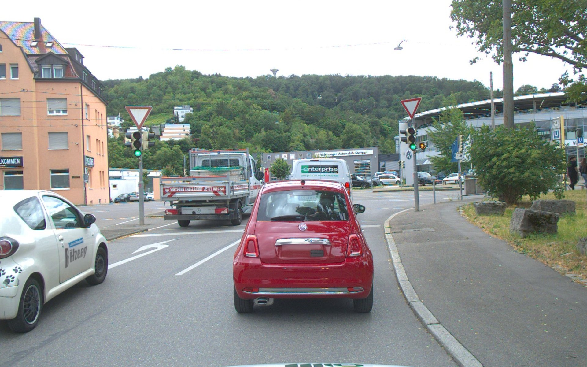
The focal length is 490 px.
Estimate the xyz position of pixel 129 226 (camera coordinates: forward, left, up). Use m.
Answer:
(16.80, 5.76, -1.49)

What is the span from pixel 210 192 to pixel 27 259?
894cm

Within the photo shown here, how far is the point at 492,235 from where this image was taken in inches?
419

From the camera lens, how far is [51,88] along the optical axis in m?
48.1

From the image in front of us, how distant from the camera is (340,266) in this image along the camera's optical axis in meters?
5.16

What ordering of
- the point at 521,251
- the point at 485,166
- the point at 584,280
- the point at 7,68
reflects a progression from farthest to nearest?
the point at 7,68 → the point at 485,166 → the point at 521,251 → the point at 584,280

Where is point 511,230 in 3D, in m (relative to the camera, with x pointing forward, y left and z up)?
(10.45, -4.51, -1.01)

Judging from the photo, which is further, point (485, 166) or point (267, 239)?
point (485, 166)

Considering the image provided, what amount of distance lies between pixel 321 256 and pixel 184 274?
3612 mm

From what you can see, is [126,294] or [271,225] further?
[126,294]

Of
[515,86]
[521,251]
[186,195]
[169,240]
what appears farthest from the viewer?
[515,86]

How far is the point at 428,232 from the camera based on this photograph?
11.8 meters

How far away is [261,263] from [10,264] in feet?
8.05

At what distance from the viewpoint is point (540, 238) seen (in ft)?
30.7

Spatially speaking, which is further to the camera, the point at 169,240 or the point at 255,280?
the point at 169,240

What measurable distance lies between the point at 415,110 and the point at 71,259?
14.5 metres

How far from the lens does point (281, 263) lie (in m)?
5.20

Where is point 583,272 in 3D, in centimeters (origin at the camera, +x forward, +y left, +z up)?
(696, -402, -124)

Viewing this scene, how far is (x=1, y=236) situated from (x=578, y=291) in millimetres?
6497

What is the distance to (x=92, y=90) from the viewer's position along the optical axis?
2106 inches

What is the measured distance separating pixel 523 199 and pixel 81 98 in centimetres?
4356

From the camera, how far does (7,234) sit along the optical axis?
16.1ft

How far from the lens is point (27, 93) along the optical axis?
4743 cm
